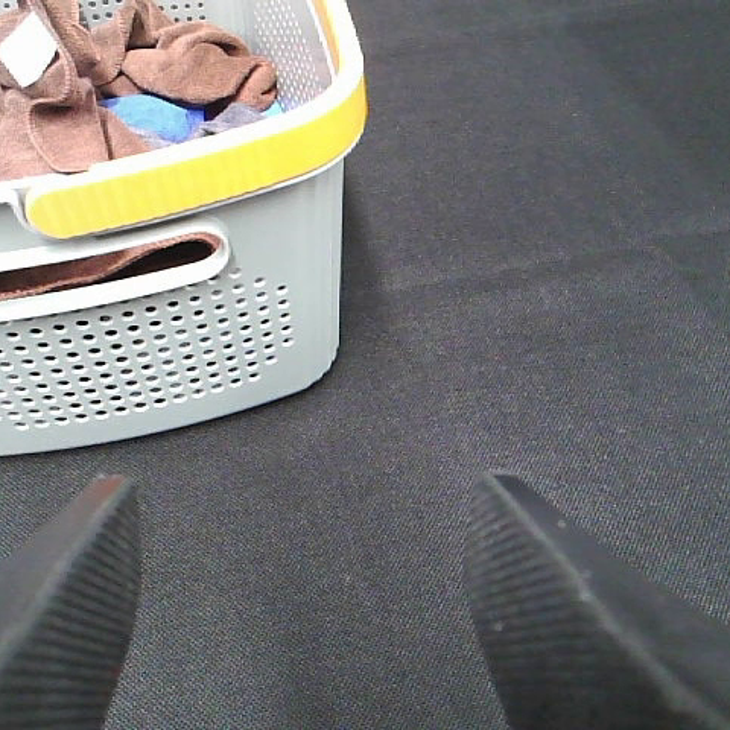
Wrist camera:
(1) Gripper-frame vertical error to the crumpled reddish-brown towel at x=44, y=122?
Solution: 3.2 cm up.
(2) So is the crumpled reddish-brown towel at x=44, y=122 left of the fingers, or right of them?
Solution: Left.
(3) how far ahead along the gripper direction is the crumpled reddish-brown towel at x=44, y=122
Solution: 34.2 cm.
